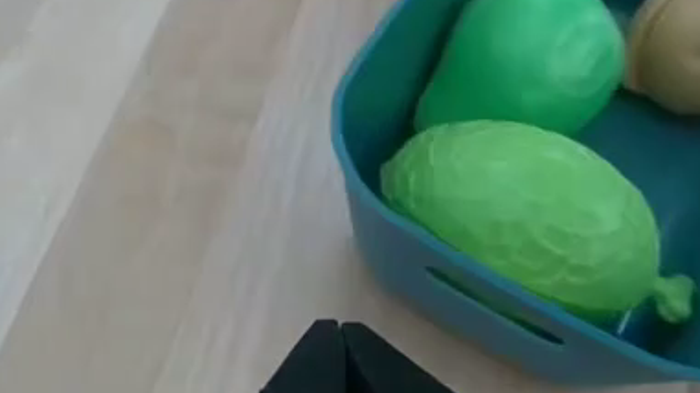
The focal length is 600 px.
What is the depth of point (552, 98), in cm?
15.4
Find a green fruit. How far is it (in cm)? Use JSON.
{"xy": [504, 188], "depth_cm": 13.5}
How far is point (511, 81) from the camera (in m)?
0.155
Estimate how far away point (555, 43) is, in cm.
15.3
